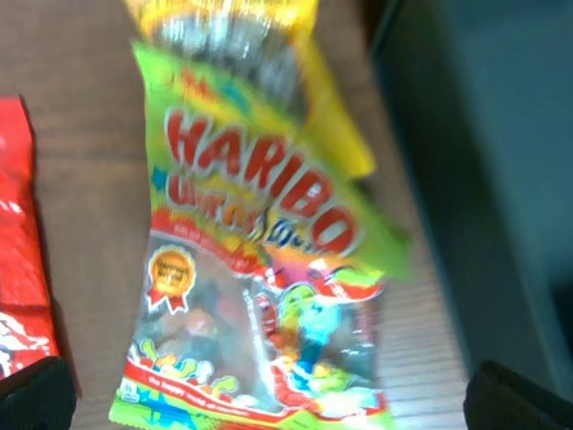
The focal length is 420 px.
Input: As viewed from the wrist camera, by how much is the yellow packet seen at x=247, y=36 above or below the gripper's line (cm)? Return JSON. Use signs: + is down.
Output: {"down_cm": -6.9}
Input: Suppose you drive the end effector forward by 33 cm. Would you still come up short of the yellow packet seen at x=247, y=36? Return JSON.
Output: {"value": false}
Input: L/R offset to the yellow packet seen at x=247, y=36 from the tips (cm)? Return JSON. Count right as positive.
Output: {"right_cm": -0.8}
